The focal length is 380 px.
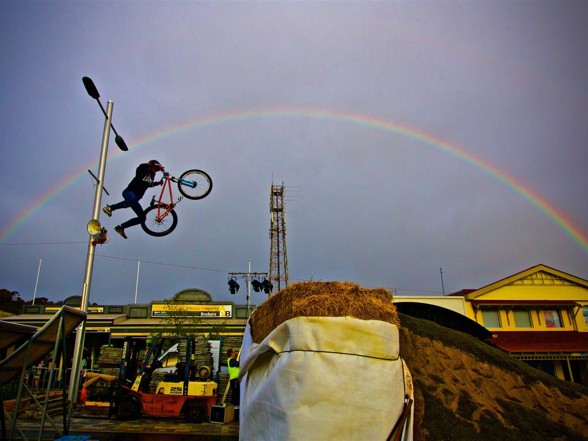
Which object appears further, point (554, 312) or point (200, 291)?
point (200, 291)

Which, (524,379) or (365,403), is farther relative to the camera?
(524,379)

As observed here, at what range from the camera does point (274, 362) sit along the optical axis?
5046 millimetres

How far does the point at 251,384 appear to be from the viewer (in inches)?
224

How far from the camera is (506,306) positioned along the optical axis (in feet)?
92.0

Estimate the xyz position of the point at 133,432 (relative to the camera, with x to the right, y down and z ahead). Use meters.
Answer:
(-4.49, 5.95, 10.53)

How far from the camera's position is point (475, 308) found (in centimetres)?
2796

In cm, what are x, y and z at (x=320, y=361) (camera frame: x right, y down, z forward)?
(33, 174, 464)

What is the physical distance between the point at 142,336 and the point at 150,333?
0.66 m

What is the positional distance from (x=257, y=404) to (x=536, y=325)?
29595mm

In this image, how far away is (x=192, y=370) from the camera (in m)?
14.2

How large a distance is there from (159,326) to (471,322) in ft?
83.9

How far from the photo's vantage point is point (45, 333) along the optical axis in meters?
6.36

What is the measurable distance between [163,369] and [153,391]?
4.93 m

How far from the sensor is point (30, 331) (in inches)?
245

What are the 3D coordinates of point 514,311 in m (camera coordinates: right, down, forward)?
(16.26, 6.77, 28.12)

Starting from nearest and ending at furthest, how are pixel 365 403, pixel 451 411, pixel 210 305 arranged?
pixel 365 403, pixel 451 411, pixel 210 305

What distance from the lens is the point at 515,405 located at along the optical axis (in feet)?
27.7

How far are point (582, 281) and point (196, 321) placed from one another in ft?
103

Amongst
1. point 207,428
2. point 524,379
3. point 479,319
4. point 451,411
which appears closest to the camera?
point 451,411

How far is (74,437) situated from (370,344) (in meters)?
4.84

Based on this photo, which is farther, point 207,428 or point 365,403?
point 207,428

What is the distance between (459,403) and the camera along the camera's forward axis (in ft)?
26.4
